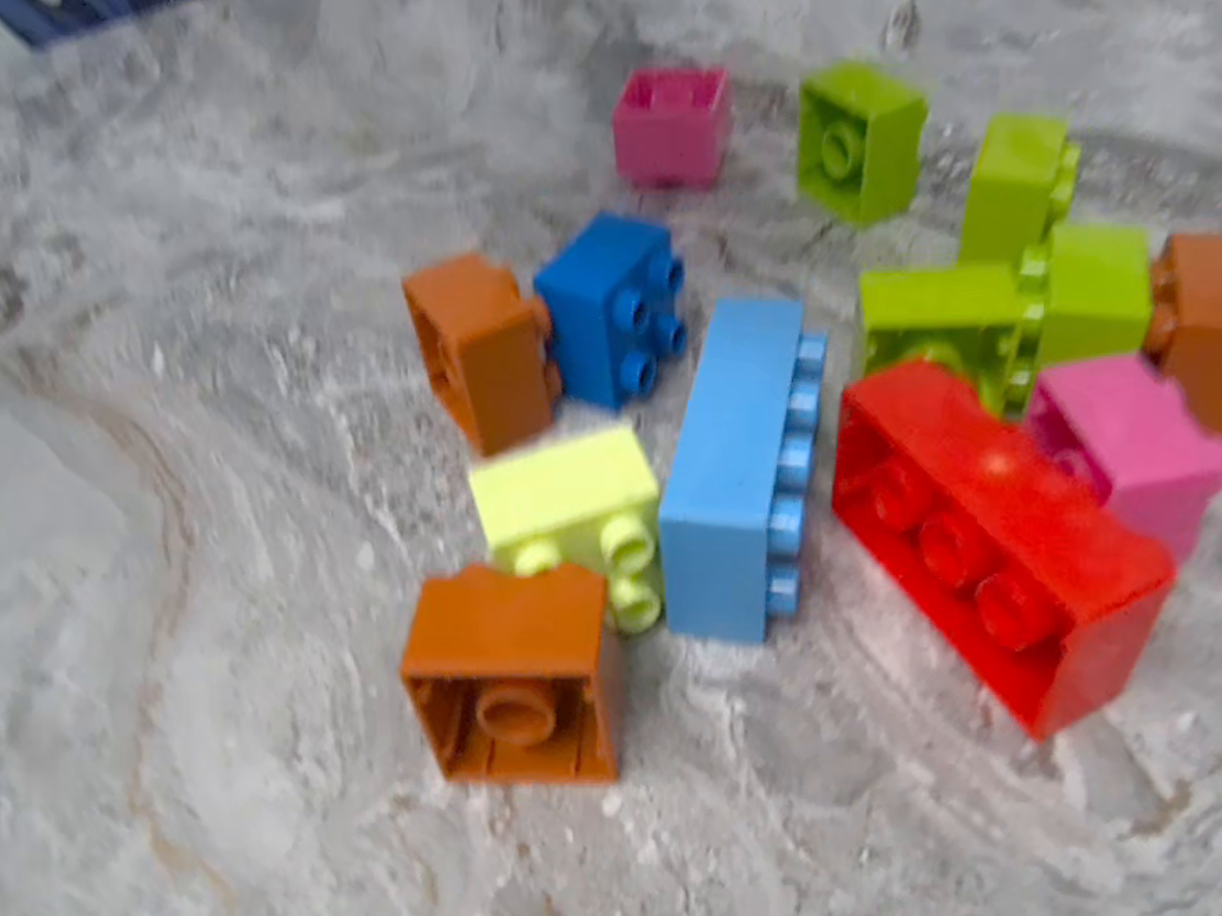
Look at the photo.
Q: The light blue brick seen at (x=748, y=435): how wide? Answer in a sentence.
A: The span of the light blue brick seen at (x=748, y=435) from edge to edge is 2.4 cm.
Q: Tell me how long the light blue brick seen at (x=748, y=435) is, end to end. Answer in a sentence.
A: In real life, the light blue brick seen at (x=748, y=435) is about 6.6 cm long.
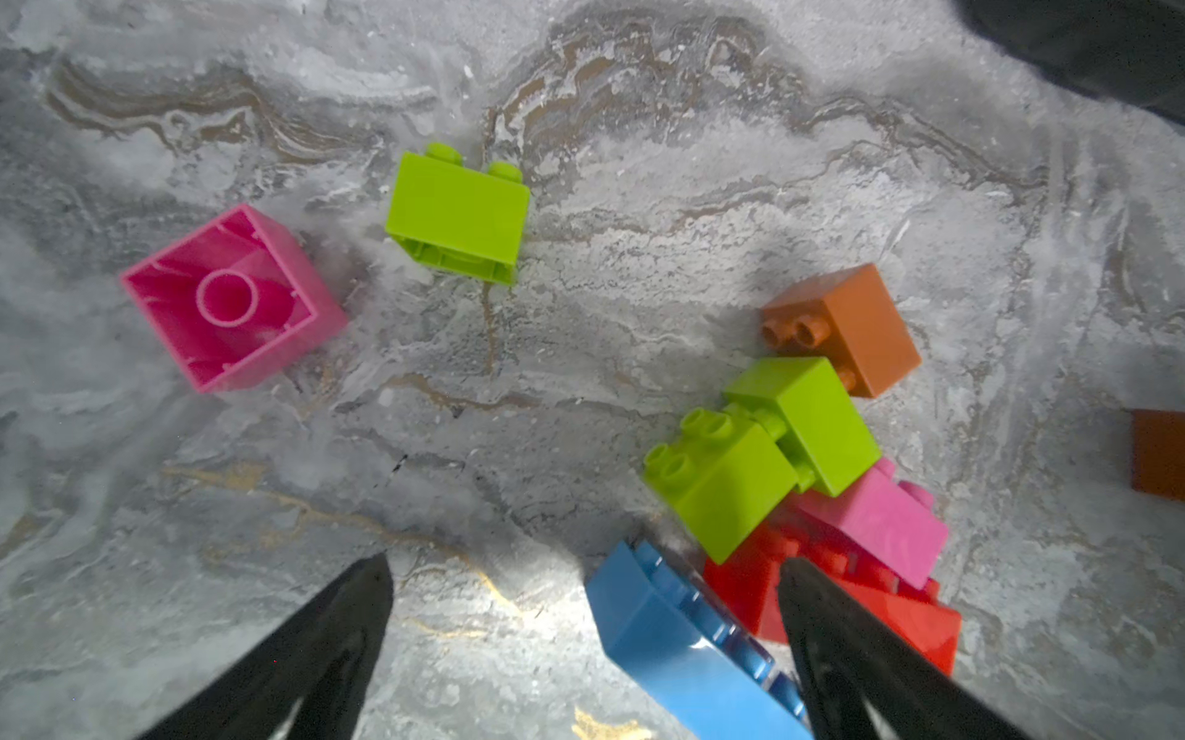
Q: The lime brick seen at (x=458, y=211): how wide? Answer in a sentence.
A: The span of the lime brick seen at (x=458, y=211) from edge to edge is 3.2 cm.
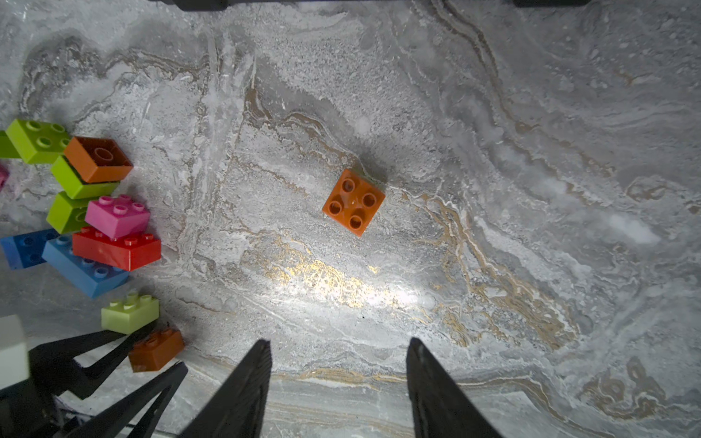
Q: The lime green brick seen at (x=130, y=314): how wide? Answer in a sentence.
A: The span of the lime green brick seen at (x=130, y=314) from edge to edge is 2.9 cm.
